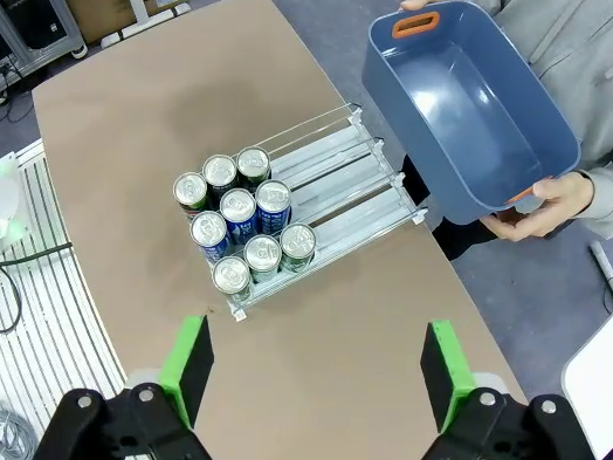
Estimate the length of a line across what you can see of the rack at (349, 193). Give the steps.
Physical size ≈ 26.0 cm
Edges: (263, 141), (330, 263)
Size in the image = √((330 − 263)² + (263 − 141)²) = 139 px
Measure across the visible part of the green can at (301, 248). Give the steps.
Physical size ≈ 4.7 cm
Edges: (281, 248), (315, 248)
Size in the image = 315 − 281 = 34 px
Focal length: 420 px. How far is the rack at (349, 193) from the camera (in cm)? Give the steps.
Distance from the camera = focal length × physical size / size in the image = 420 × 26.0 / 139 = 78.6 cm
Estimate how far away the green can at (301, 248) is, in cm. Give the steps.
Distance from the camera = focal length × physical size / size in the image = 420 × 4.7 / 34 = 58.1 cm
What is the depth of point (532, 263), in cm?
171.4
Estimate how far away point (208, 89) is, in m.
0.808
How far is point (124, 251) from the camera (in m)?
0.696
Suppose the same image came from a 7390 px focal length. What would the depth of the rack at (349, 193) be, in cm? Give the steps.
Distance from the camera = focal length × physical size / size in the image = 7390 × 26.0 / 139 = 1382.3 cm
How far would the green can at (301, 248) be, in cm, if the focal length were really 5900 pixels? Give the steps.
Distance from the camera = focal length × physical size / size in the image = 5900 × 4.7 / 34 = 815.6 cm
